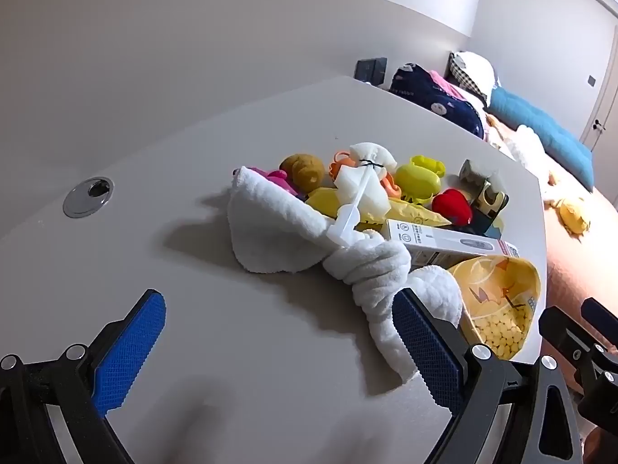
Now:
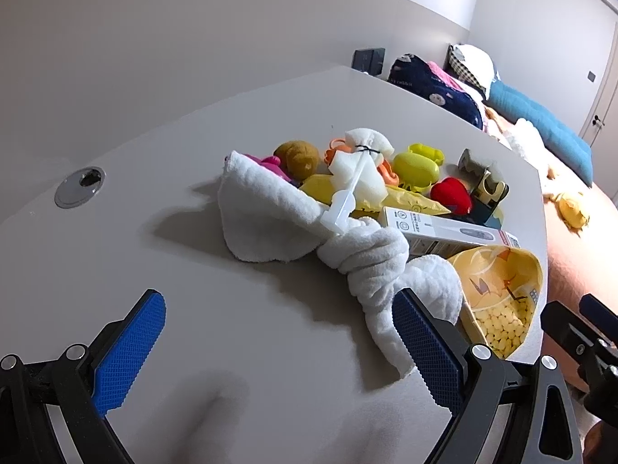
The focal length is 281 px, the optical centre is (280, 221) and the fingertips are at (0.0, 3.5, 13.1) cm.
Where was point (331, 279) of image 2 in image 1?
[337, 289]
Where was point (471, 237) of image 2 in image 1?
[471, 247]
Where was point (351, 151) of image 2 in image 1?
[355, 165]
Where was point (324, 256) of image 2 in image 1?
[330, 268]
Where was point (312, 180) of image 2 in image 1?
[317, 193]
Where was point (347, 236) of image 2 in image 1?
[352, 249]
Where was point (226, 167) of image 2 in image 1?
[235, 181]
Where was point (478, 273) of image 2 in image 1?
[478, 282]
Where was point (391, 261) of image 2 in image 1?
[394, 272]
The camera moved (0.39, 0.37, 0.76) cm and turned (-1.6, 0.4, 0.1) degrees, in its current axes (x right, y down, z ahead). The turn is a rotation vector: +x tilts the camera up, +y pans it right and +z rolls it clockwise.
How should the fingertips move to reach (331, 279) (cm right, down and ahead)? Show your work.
In image 1: (337, 289)
Lens distortion: small
Corrected for the turn = (337, 289) rotated by (1.6, -0.4, -0.1) degrees = (335, 281)
Parallax in x = 335 - 331 = 4 px, too small to triangulate
Depth by eye ≈ 20.0 cm
Right of the camera = (x - centre x) * depth / focal length = (331 - 280) * 20.0 / 281 = 3.6 cm
Down from the camera = (y - centre y) * depth / focal length = (279 - 221) * 20.0 / 281 = 4.1 cm
Offset = (right, down, depth) - fingertips = (3.6, 4.1, 20.0) - (0.0, 3.5, 13.1) = (3.6, 0.6, 6.9) cm
Would closing now pinch that exact spot? no
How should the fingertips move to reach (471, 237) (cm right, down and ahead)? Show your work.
In image 1: (471, 247)
Lens distortion: too large to triangulate
Depth by eye ≈ 20.3 cm
Right of the camera ≈ 16.5 cm
Down from the camera ≈ 1.3 cm
Offset = (right, down, depth) - fingertips = (16.5, 1.3, 20.3) - (0.0, 3.5, 13.1) = (16.5, -2.2, 7.2) cm
Would closing now pinch that exact spot? no
